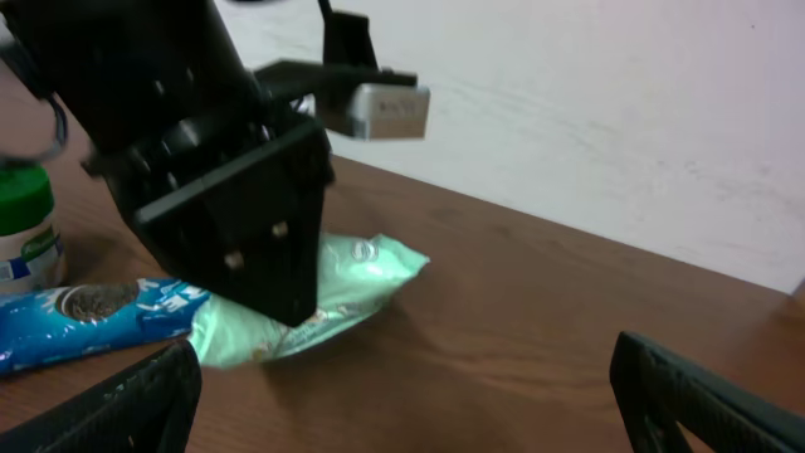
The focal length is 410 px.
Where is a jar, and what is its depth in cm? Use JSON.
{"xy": [32, 251], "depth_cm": 25.7}
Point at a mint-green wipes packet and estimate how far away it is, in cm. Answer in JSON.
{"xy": [239, 341], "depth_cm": 18.1}
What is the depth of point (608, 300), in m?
0.47
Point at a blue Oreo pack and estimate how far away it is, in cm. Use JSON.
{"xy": [63, 322], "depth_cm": 24.2}
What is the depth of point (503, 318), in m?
0.39
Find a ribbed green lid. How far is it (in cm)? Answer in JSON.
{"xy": [27, 196], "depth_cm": 24.5}
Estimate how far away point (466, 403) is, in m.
0.30
